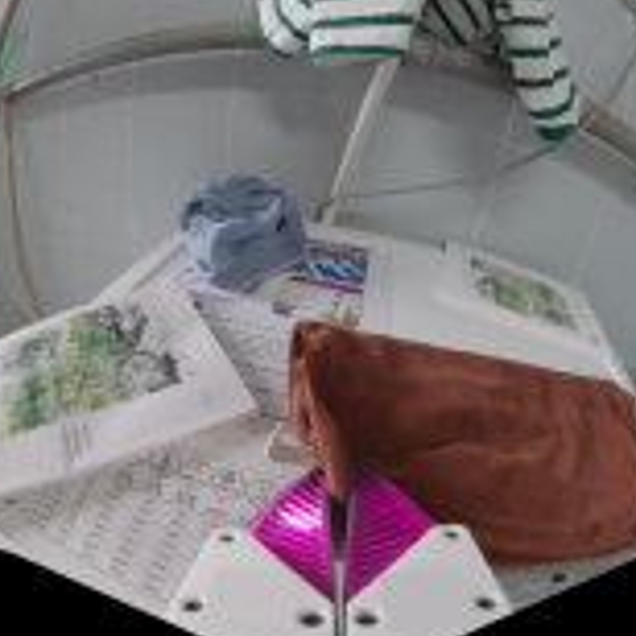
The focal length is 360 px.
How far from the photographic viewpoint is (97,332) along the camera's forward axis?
9.80 inches

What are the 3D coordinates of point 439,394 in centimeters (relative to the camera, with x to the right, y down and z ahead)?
(8.0, 5.0, 22.4)

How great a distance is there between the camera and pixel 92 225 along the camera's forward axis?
2.056ft

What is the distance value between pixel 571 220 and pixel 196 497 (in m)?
0.597

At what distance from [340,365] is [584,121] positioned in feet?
1.386

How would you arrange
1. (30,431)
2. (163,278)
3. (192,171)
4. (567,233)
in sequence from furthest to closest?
(192,171) → (567,233) → (163,278) → (30,431)

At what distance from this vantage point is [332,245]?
45.8 cm

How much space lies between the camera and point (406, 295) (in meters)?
0.382

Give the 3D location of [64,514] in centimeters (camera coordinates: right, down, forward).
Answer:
(-14.3, 10.7, 13.8)

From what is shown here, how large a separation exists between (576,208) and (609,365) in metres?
0.262

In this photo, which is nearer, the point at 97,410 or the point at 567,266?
the point at 97,410

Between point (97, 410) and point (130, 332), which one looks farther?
point (130, 332)

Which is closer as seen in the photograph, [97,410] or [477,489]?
[477,489]

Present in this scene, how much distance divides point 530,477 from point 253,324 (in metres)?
0.243

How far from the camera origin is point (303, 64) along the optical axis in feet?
1.368

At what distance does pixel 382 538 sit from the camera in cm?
9.3

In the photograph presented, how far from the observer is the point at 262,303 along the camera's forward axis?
13.17 inches

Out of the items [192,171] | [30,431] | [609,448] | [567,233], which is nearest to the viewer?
[30,431]

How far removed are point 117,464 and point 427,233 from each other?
494 millimetres

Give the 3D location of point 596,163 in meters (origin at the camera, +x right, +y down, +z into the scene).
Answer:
(0.423, -0.244, 0.386)

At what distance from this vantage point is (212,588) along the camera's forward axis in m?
0.068

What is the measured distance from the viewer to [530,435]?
0.206 m

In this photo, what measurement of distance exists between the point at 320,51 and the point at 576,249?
49.4 centimetres
